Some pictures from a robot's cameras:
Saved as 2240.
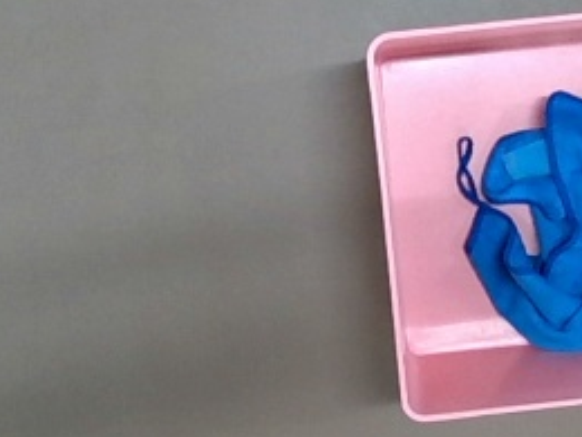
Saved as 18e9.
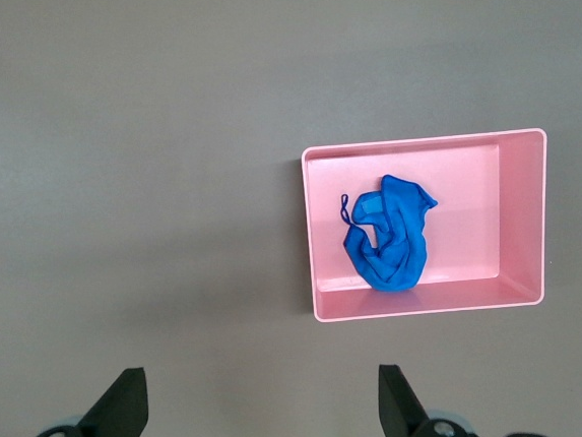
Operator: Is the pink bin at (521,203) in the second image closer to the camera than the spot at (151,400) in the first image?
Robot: Yes
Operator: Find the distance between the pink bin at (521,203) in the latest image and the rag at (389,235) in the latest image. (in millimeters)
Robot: About 193 millimetres
